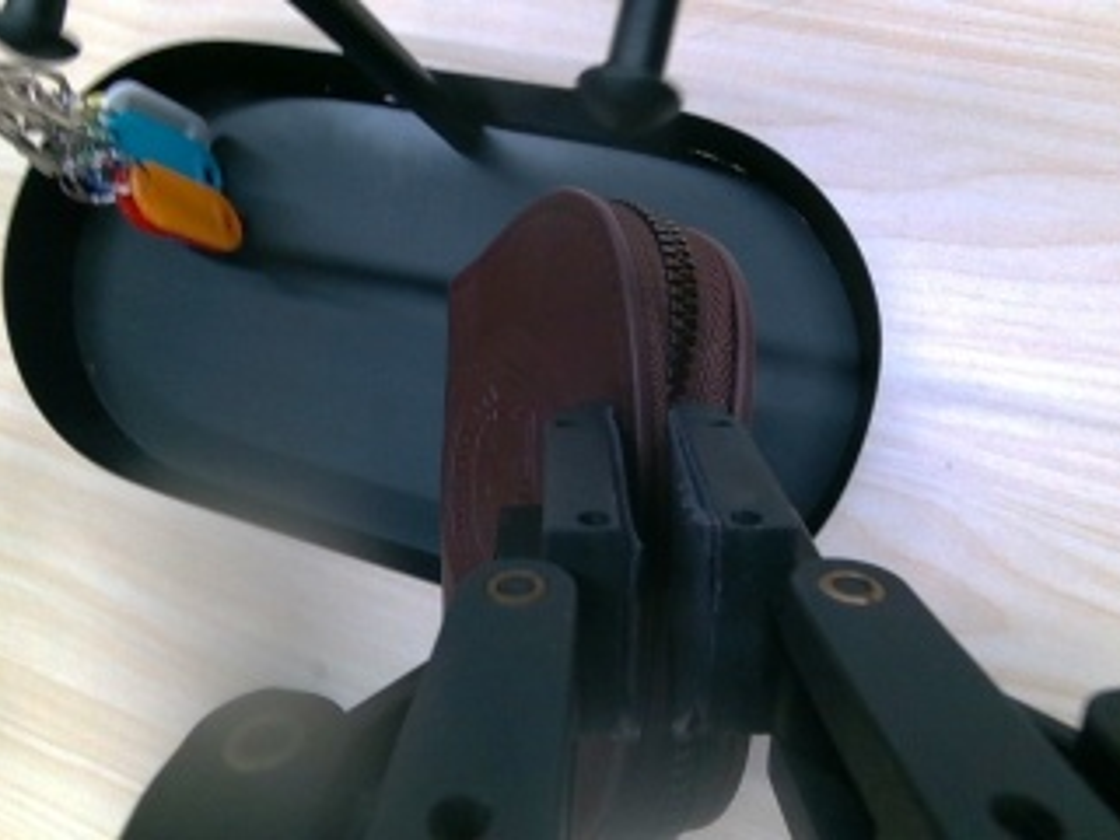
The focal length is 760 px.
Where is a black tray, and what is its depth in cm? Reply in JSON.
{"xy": [239, 376], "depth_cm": 27.8}
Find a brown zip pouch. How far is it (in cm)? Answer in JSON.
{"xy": [638, 323], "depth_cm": 11.8}
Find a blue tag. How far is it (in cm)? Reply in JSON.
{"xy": [152, 141], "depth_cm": 24.6}
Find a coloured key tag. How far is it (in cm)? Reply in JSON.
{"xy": [180, 211], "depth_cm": 24.6}
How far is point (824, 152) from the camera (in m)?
0.237
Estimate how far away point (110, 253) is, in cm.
29.2
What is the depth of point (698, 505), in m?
0.083
